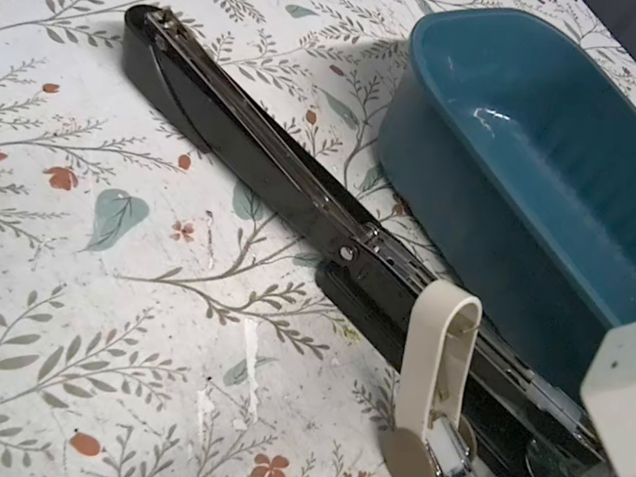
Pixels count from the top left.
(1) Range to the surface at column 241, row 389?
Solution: 8.9 inches.
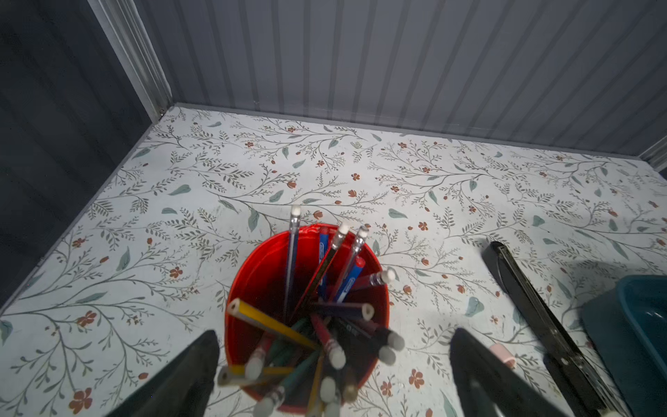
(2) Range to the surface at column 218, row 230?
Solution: 13.4 inches.
